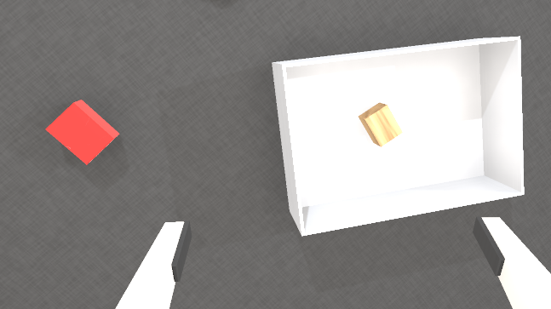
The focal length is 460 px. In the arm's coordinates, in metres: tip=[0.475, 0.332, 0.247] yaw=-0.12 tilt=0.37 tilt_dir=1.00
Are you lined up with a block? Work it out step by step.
Block: at (380, 124)
Going straight down, the gripper lands at: (259, 119)
Offset right in the image ≈ 0.105 m
Offset up in the image ≈ -0.004 m
Image right, in the arm's axes = (cos(yaw), sin(yaw)) = (cos(-0.12), sin(-0.12)) = (0.993, -0.120)
Image up, in the arm's axes = (-sin(yaw), cos(yaw)) = (0.120, 0.993)
Move = offset right × image right + offset up × image up = 0.105 × (0.993, -0.120) + (-0.004) × (0.120, 0.993) = (0.104, -0.017) m
Goal = tip + move = (0.475, 0.332) + (0.104, -0.017) = (0.579, 0.315) m
Distance to move = √(0.104² + (-0.017)²) = 0.105 m
Lined up (within 0.02 m)? 0.105 ≥ 0.02, so no
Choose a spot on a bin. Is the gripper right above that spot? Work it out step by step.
Bin: at (433, 114)
Going straight down, the gripper lands at: (259, 119)
Offset right in the image ≈ 0.166 m
Offset up in the image ≈ 0.000 m
Image right, in the arm's axes = (cos(yaw), sin(yaw)) = (cos(-0.12), sin(-0.12)) = (0.993, -0.120)
Image up, in the arm's axes = (-sin(yaw), cos(yaw)) = (0.120, 0.993)
Move = offset right × image right + offset up × image up = 0.166 × (0.993, -0.120) + 0.000 × (0.120, 0.993) = (0.165, -0.020) m
Goal = tip + move = (0.475, 0.332) + (0.165, -0.020) = (0.640, 0.312) m
Distance to move = √(0.165² + (-0.020)²) = 0.166 m
Lined up (within 0.02 m)? 0.166 ≥ 0.02, so no
